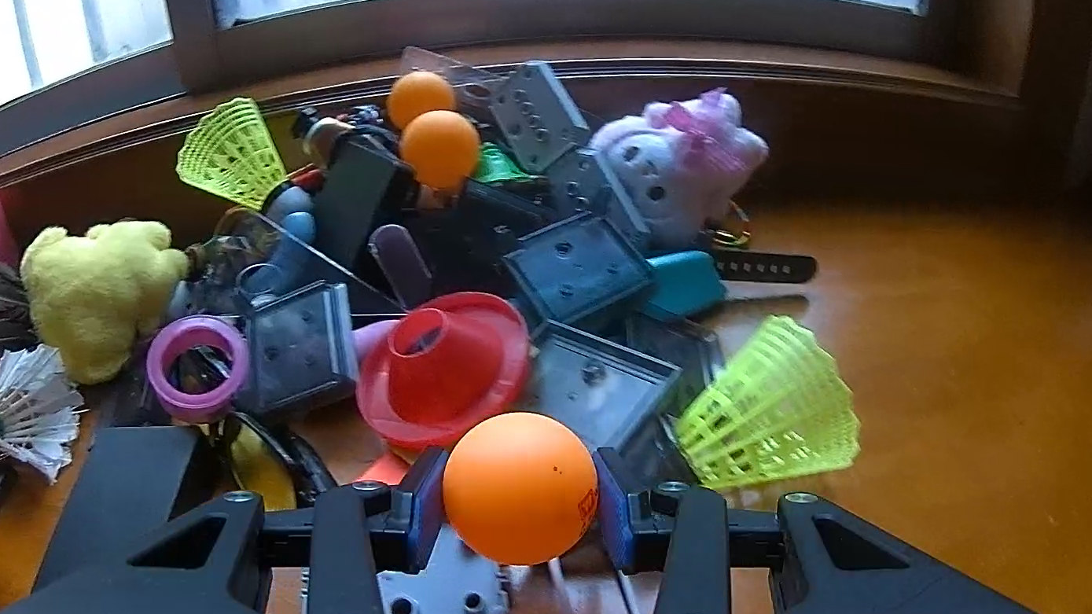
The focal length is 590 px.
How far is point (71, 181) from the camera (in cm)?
34.7
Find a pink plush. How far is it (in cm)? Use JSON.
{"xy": [682, 157], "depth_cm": 27.6}
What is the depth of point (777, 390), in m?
0.175
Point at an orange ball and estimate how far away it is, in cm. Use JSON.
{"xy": [521, 477], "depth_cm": 11.8}
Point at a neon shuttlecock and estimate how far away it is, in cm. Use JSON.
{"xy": [774, 417], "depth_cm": 17.3}
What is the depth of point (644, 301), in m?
0.256
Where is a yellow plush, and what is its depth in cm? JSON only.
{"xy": [102, 288], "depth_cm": 25.0}
